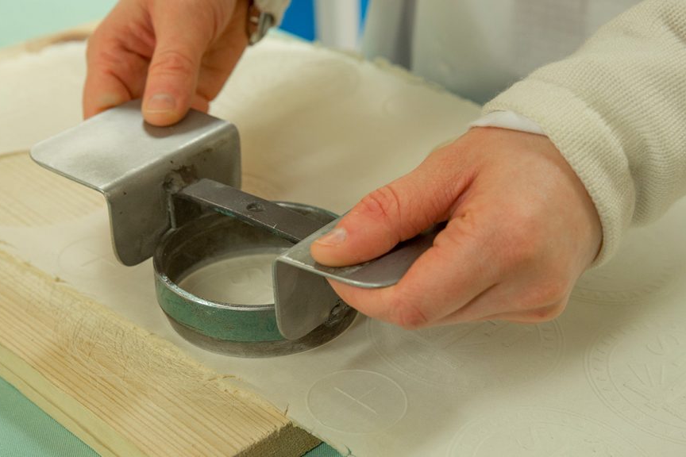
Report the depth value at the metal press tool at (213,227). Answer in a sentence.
From the viewpoint of this photo, the metal press tool at (213,227) is 565 mm away.
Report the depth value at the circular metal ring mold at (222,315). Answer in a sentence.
From the viewpoint of this photo, the circular metal ring mold at (222,315) is 496 mm away.
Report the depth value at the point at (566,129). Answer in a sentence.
From the viewpoint of this photo, the point at (566,129) is 458 mm away.
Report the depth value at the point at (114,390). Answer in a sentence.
From the viewpoint of this photo, the point at (114,390) is 500 mm away.
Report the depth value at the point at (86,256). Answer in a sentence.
From the viewpoint of this photo, the point at (86,256) is 581 mm away.
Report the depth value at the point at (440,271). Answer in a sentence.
From the viewpoint of this photo, the point at (440,271) is 437 mm away.
